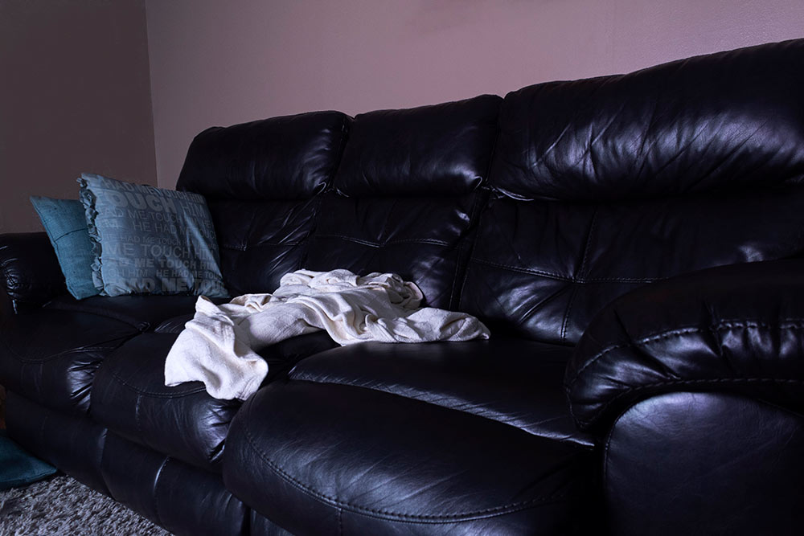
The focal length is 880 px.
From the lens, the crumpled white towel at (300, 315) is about 1.86 m away.
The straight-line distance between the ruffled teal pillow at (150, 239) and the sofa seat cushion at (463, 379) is 1.25 m.
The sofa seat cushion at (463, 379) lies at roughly 1.52 m from the camera.
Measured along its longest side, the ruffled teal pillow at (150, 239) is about 0.49 m.
